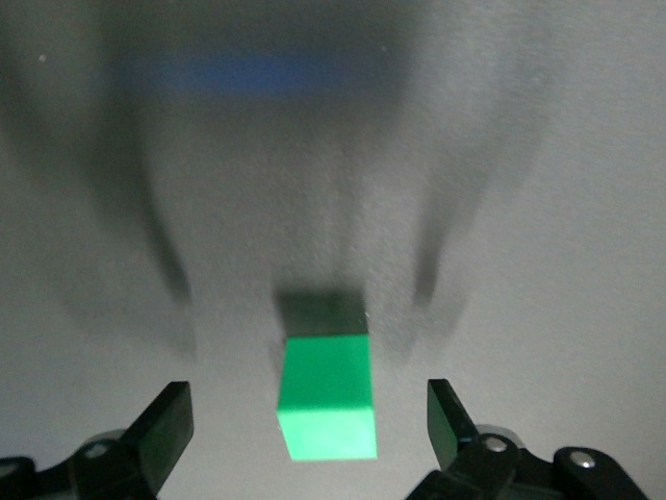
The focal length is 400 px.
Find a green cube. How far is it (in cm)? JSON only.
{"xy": [325, 406], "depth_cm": 13.9}
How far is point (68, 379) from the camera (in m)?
0.185
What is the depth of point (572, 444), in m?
0.209
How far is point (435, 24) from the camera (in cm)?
9.7
